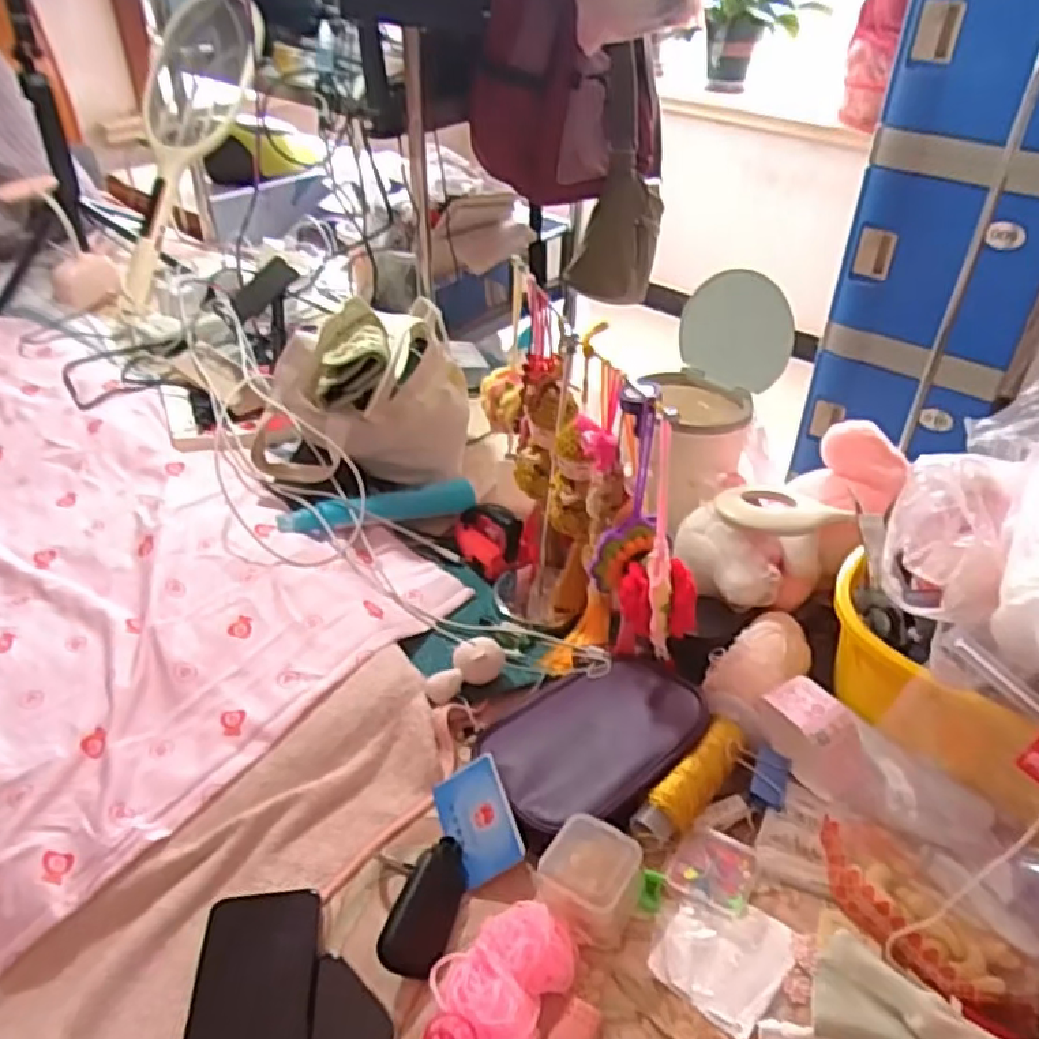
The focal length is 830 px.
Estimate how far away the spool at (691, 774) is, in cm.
61.6
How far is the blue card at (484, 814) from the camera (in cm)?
60.9
